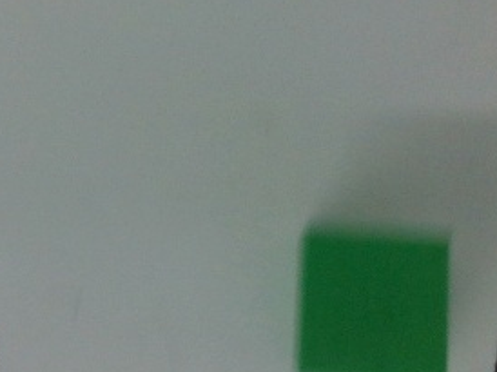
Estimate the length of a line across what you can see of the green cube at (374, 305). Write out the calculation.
Real size ≈ 5.0 cm
Opposite edges: (298, 301), (449, 310)
Size in the image = √((449 − 298)² + (310 − 301)²) = 151 px
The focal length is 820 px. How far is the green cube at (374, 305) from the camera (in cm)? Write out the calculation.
Depth = focal length × real size / size in the image = 820 × 5.0 / 151 = 27.2 cm
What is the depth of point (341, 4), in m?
0.346
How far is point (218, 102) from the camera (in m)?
0.343
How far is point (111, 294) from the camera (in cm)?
33.3
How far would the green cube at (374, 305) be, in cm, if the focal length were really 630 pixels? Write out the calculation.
Depth = focal length × real size / size in the image = 630 × 5.0 / 151 = 20.9 cm
